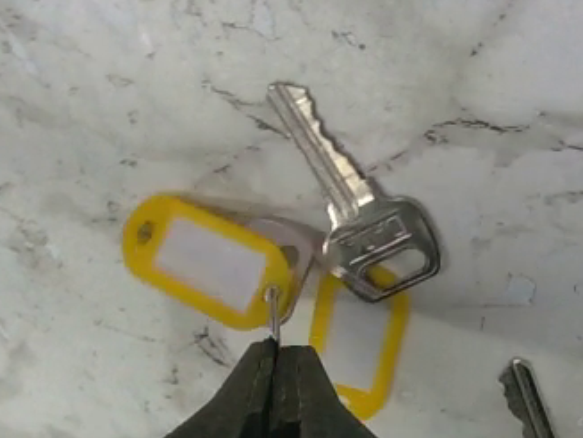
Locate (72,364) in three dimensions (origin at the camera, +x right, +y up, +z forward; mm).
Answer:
(-69, -46, 219)

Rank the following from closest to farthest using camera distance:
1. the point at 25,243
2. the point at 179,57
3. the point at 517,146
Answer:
the point at 517,146 → the point at 179,57 → the point at 25,243

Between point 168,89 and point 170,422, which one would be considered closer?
point 168,89

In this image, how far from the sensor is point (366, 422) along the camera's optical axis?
0.182m

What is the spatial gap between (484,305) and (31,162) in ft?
0.397

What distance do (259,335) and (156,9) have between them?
8.3cm

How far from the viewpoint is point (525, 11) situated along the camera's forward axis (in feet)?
0.416

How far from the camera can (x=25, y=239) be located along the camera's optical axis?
7.95 inches

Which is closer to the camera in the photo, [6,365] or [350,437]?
[350,437]

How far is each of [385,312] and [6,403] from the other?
0.151 metres

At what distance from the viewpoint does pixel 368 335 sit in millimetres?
169

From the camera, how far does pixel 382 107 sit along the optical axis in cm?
14.5

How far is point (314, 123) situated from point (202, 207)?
0.125ft

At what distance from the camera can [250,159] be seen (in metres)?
0.162

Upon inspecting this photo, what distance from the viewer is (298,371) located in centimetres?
12.2

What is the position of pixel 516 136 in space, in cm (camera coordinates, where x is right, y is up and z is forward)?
(4.4, 1.6, 13.7)

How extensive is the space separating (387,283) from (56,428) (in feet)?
0.461

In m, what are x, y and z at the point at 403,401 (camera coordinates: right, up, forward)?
(0.029, -0.047, 0.175)

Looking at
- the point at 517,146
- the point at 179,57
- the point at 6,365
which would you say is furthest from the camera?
the point at 6,365

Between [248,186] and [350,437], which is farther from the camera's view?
[248,186]

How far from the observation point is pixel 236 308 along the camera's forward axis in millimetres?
157

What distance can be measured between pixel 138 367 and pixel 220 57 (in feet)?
0.328

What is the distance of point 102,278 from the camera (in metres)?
0.197
